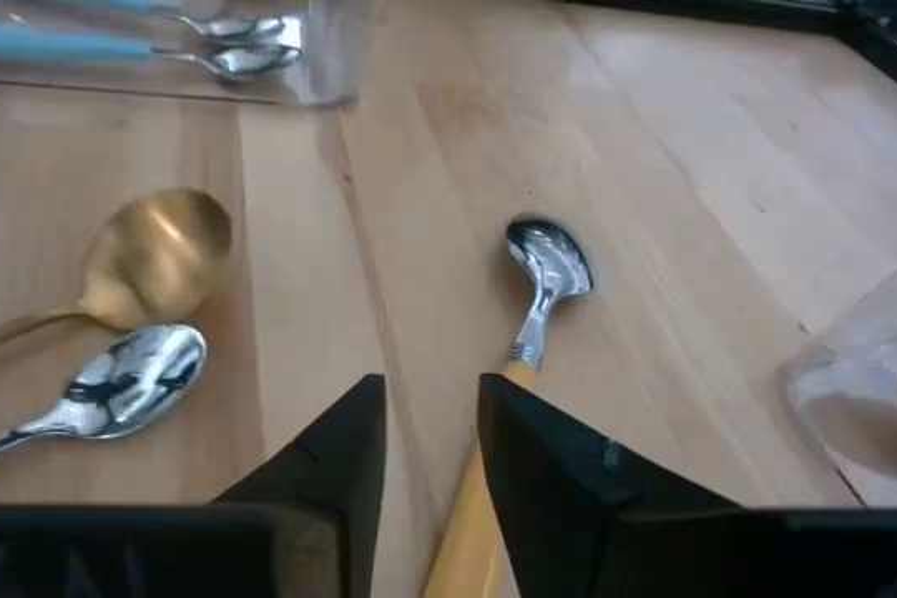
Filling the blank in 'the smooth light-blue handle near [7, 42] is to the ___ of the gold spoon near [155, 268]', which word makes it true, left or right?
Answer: left
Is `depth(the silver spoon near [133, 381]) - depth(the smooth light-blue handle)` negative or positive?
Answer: negative
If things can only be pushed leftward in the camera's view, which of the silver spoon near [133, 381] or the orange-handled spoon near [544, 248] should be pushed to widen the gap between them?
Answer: the silver spoon
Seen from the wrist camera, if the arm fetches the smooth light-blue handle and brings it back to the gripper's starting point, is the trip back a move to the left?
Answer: no
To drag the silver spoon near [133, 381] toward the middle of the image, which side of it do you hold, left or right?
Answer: right
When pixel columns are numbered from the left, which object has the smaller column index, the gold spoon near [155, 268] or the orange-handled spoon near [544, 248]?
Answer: the gold spoon
